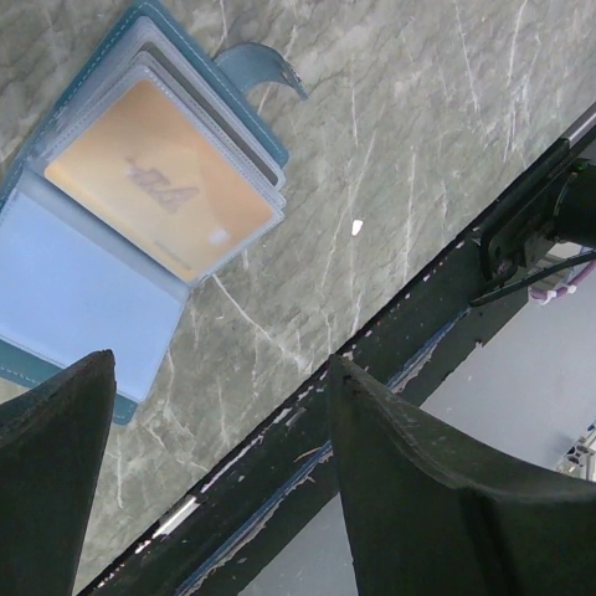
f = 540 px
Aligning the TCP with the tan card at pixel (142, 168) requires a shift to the left.
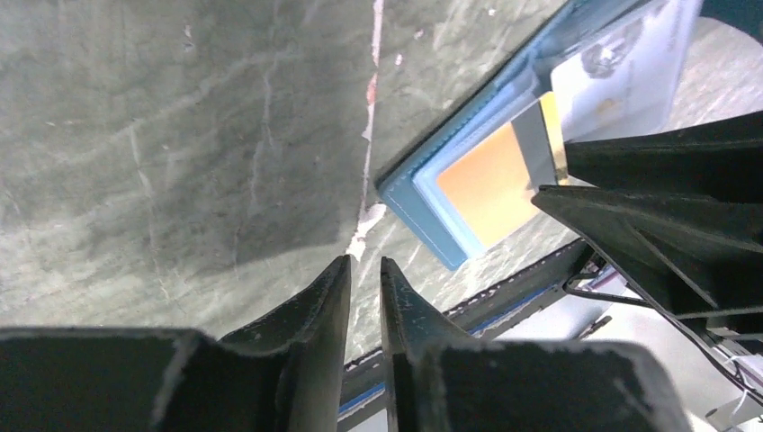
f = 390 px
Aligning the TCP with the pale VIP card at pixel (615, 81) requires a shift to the right.
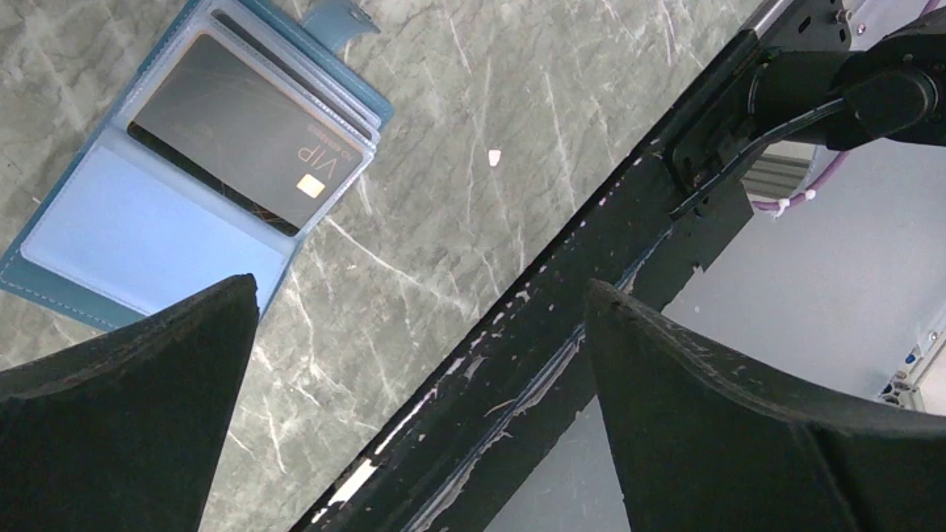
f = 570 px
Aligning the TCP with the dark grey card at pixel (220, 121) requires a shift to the left.
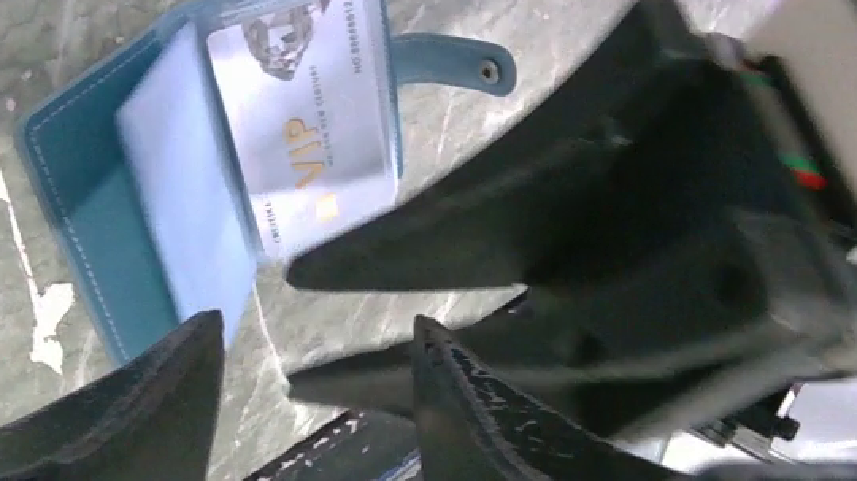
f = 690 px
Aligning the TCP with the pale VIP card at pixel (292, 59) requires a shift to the left.
